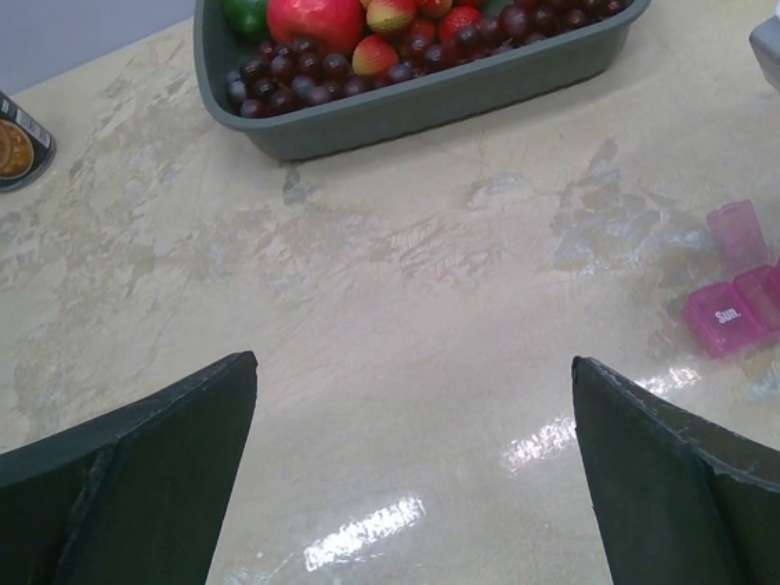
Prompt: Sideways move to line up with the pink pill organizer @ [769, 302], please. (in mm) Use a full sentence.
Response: For the fingers to line up with the pink pill organizer @ [769, 302], the hand should shift 198 mm to the right.

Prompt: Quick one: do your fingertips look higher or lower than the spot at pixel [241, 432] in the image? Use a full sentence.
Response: The fingertips are higher in the image.

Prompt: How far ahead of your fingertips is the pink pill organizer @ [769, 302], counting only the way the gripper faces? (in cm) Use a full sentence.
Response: The axial distance from the jaws to the pink pill organizer @ [769, 302] is 11.2 cm.

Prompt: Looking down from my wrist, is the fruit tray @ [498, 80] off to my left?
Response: no

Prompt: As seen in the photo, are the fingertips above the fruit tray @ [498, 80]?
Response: No.

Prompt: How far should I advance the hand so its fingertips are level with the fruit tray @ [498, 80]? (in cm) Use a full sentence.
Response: The approach-axis offset between the TCP and the fruit tray @ [498, 80] is 28.5 cm.

